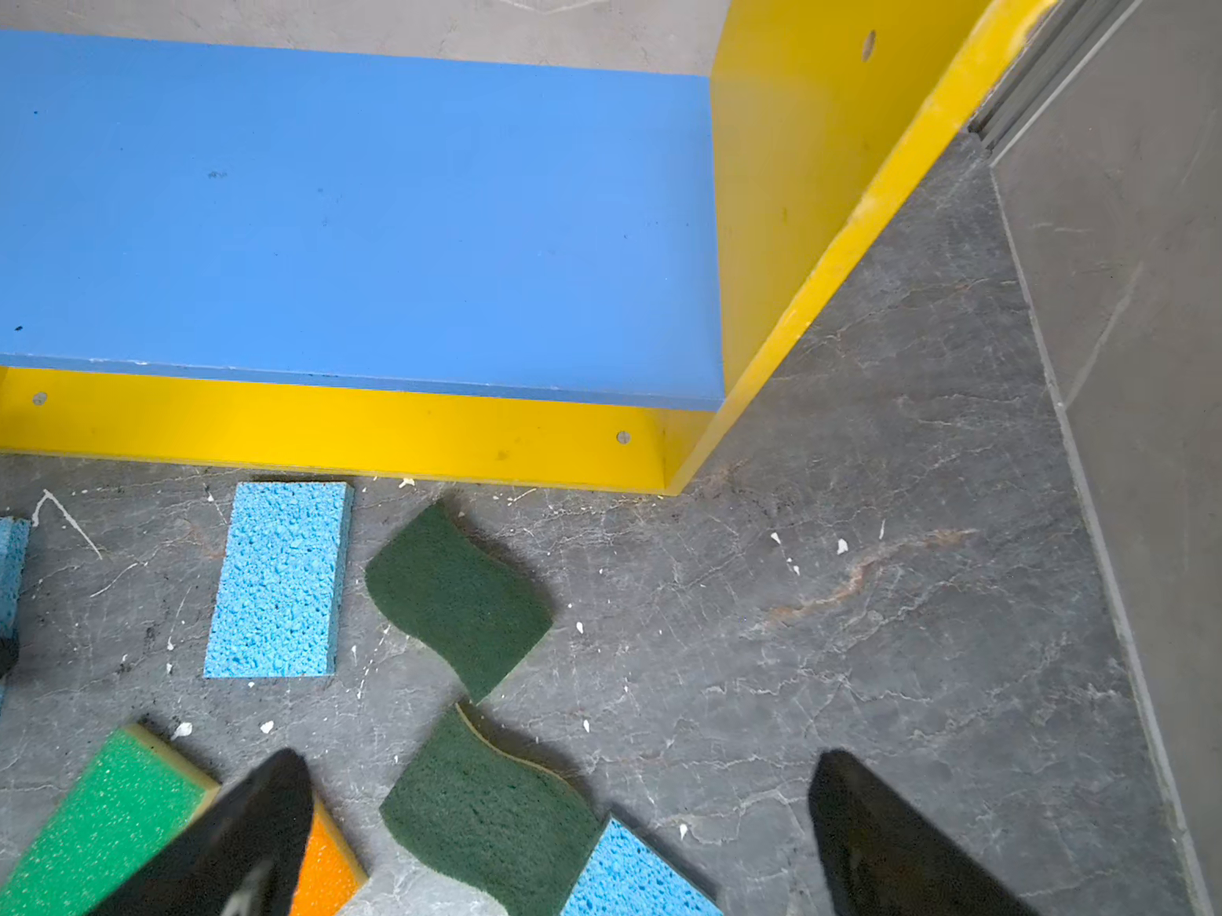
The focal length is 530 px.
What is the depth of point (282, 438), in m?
0.38
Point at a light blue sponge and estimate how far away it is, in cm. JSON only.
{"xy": [291, 521], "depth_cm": 35.9}
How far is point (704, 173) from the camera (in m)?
0.29
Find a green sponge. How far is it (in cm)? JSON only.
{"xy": [443, 590], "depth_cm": 33.7}
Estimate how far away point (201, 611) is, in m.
0.35
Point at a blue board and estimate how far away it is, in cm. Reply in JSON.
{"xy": [113, 204], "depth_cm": 27.6}
